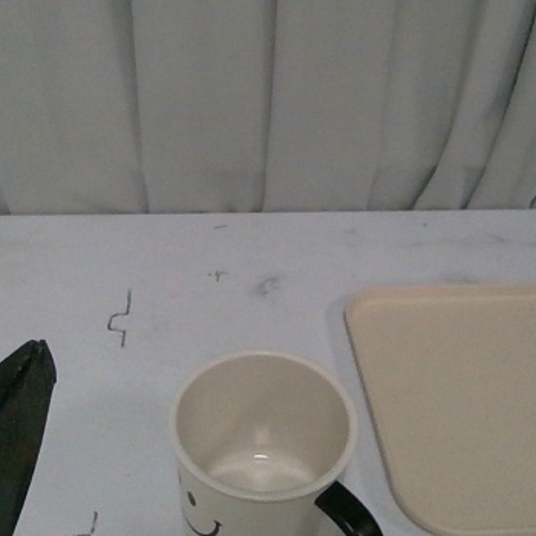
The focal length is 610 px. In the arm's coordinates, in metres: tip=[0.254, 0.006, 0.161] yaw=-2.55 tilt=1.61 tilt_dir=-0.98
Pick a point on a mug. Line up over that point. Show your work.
Mug: at (262, 423)
Where the gripper would land: below the image
Offset right in the image ≈ 0.015 m
Offset up in the image ≈ 0.193 m
Image right, in the arm's axes = (cos(yaw), sin(yaw)) = (cos(-2.55), sin(-2.55)) = (-0.830, -0.558)
Image up, in the arm's axes = (-sin(yaw), cos(yaw)) = (0.558, -0.830)
Move = offset right × image right + offset up × image up = 0.015 × (-0.830, -0.558) + 0.193 × (0.558, -0.830) = (0.095, -0.169) m
New position = tip + move = (0.254, 0.006) + (0.095, -0.169) = (0.349, -0.163) m
Distance to move = √(0.095² + (-0.169)²) = 0.194 m
Lined up to begin with (within 0.02 m)? 0.194 ≥ 0.02, so no
